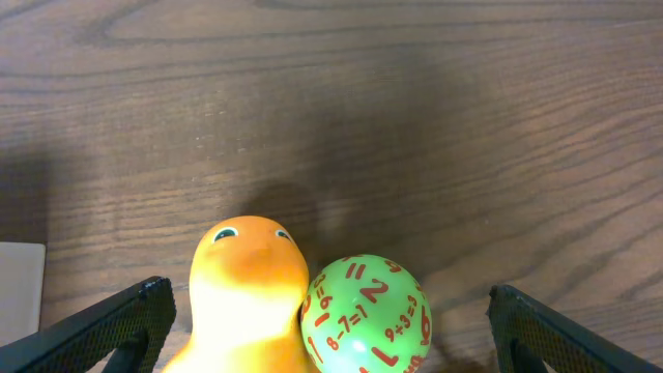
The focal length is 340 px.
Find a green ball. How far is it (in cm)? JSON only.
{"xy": [367, 326], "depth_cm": 14.4}
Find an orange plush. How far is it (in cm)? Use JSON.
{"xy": [250, 273], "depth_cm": 15.2}
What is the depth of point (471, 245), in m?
0.216
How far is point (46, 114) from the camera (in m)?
0.243
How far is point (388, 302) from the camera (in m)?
0.150
